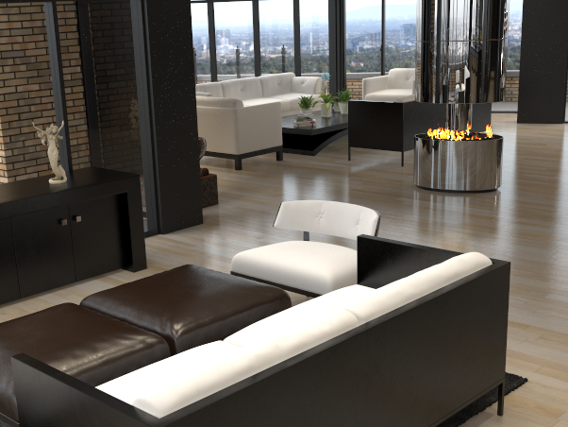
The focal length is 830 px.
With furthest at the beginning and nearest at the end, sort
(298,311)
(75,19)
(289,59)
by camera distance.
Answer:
1. (289,59)
2. (75,19)
3. (298,311)

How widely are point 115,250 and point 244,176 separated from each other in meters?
3.79

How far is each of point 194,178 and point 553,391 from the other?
414 centimetres

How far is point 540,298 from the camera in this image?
5.48m

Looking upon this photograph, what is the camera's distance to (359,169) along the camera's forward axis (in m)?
9.98

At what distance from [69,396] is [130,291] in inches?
68.6

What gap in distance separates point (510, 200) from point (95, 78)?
161 inches

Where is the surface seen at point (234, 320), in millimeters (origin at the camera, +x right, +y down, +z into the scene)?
(-247, 535, 4130)

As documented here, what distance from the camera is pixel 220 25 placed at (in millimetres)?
12994

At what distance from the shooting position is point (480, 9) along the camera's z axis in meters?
8.11

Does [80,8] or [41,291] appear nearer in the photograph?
[41,291]

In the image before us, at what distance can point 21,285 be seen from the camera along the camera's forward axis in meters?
5.63

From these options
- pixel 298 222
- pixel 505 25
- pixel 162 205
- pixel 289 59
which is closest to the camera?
pixel 298 222

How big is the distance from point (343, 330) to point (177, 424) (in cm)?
84

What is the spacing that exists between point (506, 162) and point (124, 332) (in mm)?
7189

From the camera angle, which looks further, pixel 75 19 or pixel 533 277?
pixel 75 19

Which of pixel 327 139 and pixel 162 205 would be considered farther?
pixel 327 139

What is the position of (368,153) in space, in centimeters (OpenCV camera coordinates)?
(109, -78, 1104)

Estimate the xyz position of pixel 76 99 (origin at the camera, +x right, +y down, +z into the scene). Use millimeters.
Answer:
(-1653, -908, 6590)

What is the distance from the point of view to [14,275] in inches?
220

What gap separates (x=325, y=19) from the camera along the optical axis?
1484 cm

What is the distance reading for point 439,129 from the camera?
8678mm

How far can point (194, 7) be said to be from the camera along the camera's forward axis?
12566 millimetres
